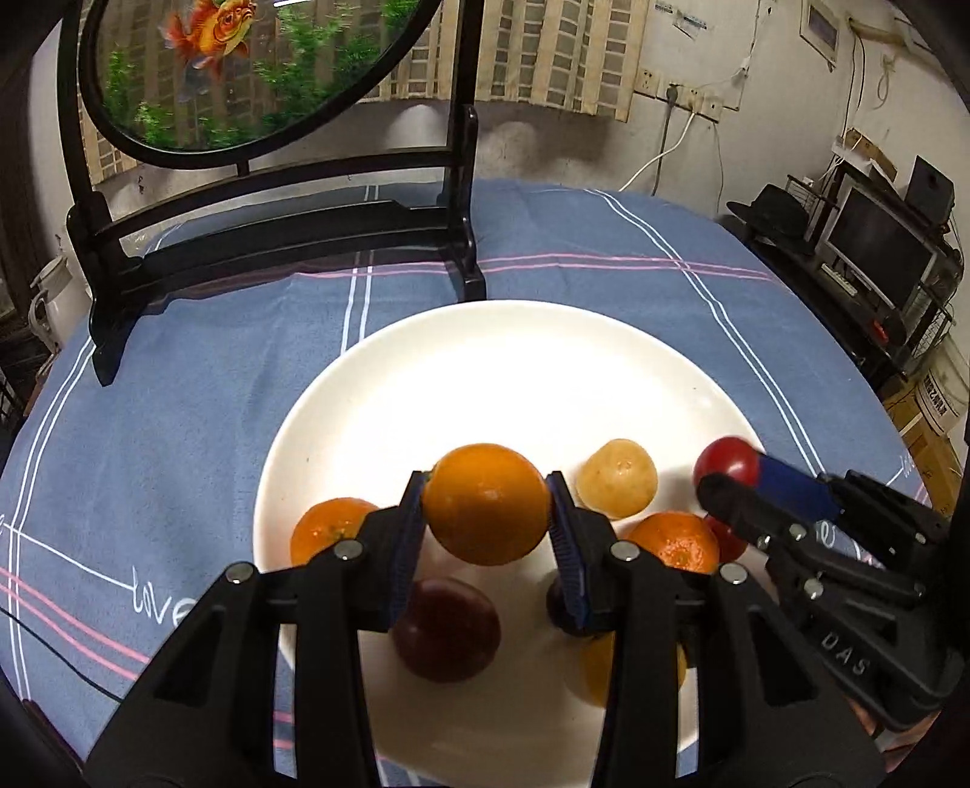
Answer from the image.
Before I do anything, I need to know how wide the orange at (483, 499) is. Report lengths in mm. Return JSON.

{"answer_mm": 36}

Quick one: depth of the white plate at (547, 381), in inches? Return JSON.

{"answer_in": 9}

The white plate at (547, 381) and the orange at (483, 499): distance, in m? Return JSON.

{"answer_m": 0.13}

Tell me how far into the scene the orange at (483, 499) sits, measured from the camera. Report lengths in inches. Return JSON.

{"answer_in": 4}

